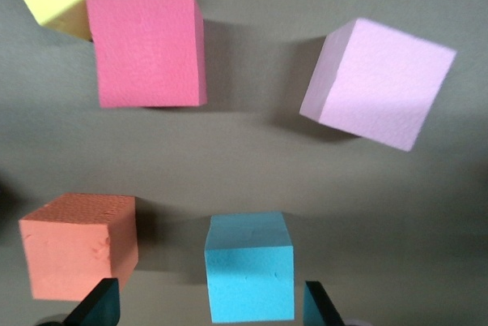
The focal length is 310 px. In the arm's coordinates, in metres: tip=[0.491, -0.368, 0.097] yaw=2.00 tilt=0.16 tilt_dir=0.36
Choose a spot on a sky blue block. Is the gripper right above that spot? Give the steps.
Sky blue block: at (249, 267)
Spot straight below the gripper: (216, 255)
Offset right in the picture ≈ 0.021 m
Offset up in the picture ≈ -0.009 m
Picture right, in the arm's axes = (cos(yaw), sin(yaw)) = (cos(2.00), sin(2.00)) = (-0.416, 0.909)
Picture up, in the arm's axes = (-sin(yaw), cos(yaw)) = (-0.909, -0.416)
Move = offset right × picture right + offset up × picture up = 0.021 × (-0.416, 0.909) + (-0.009) × (-0.909, -0.416) = (-0.001, 0.023) m
Target = tip + move = (0.491, -0.368) + (-0.001, 0.023) = (0.490, -0.345) m
Length of the move = √((-0.001)² + 0.023²) = 0.023 m
Lined up (within 0.02 m)? 0.023 ≥ 0.02, so no
